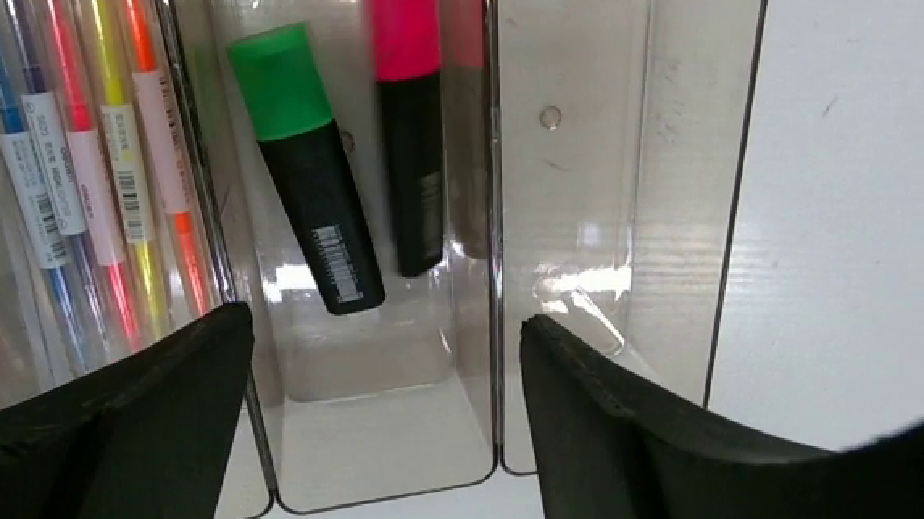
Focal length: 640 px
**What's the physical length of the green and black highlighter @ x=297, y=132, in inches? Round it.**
4 inches

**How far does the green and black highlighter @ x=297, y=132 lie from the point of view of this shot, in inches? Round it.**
8 inches

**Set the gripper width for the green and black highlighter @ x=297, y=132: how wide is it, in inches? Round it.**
1 inch

